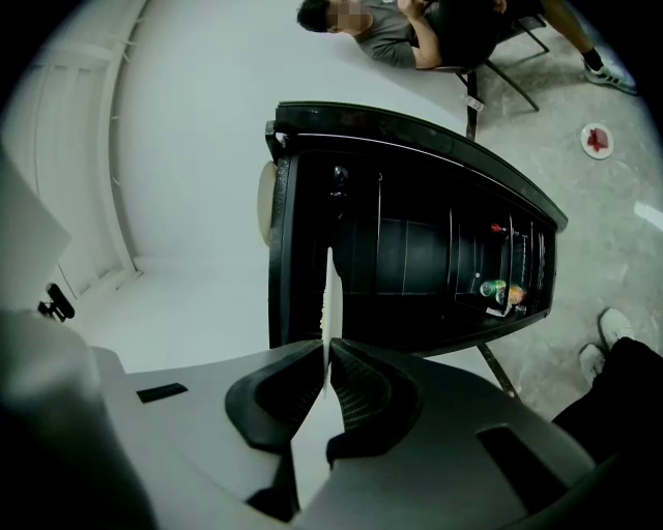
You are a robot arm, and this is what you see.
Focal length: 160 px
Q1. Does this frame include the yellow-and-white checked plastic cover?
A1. no

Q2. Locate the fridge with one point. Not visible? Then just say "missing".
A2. column 413, row 260

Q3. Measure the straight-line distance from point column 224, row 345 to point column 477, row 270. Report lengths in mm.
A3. Somewhere around 1220 millimetres.

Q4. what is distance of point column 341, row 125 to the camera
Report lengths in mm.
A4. 184 millimetres, roughly.

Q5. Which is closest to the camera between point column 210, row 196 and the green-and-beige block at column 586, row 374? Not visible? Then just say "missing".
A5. missing

